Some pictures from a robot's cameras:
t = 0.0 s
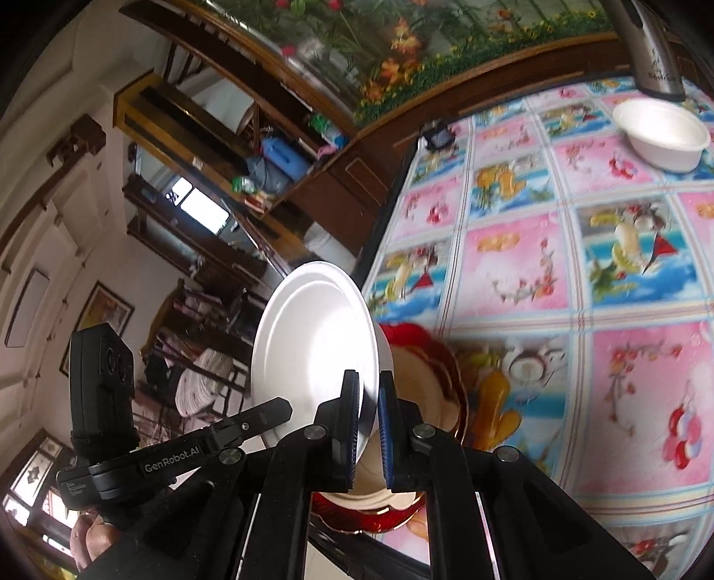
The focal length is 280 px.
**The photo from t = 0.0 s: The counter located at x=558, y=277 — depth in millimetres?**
207 mm.

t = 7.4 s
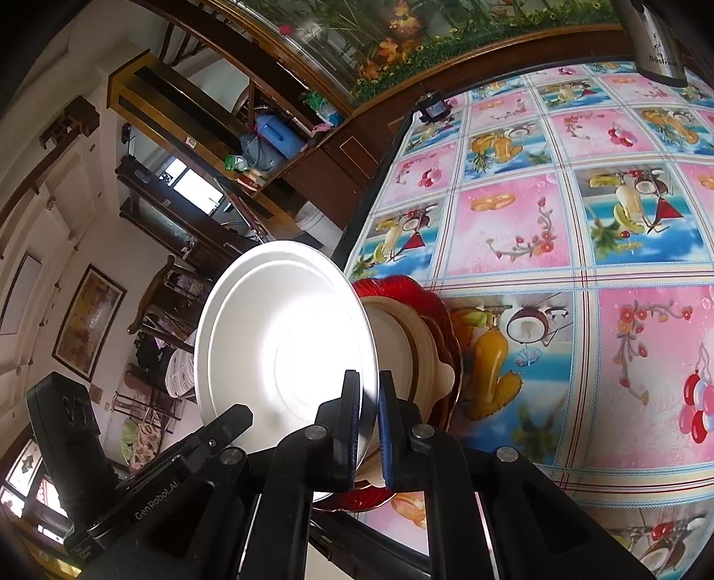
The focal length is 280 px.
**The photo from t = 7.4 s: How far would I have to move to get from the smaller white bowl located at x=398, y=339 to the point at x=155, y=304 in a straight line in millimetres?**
1190 mm.

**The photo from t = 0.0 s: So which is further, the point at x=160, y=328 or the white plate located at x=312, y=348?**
The point at x=160, y=328.

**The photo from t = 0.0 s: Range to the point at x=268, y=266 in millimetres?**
3726 mm.

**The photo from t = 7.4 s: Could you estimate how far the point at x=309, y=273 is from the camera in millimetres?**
164 mm.

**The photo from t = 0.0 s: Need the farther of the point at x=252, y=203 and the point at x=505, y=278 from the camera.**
The point at x=252, y=203.

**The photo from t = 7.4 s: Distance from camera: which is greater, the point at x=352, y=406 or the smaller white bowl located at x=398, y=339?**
The smaller white bowl located at x=398, y=339.

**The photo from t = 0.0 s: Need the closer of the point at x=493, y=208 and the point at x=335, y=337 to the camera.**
The point at x=335, y=337.

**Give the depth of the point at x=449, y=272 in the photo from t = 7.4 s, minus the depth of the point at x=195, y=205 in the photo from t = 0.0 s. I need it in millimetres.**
-3504 mm.

